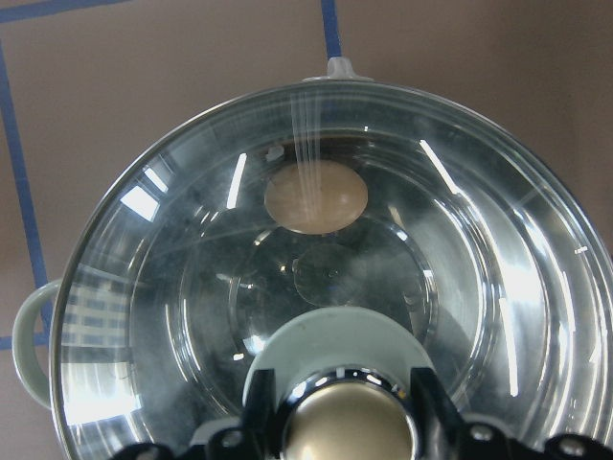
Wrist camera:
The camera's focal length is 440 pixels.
What depth does the camera see the small tan-brown oval egg at column 317, row 197 at? (in centimeters)
Answer:
24.6
What depth does the camera see the point at column 188, row 218 at? (in centimeters)
Answer:
23.8
What depth does the camera see the point at column 459, row 62 at? (in centimeters)
Answer:
30.8
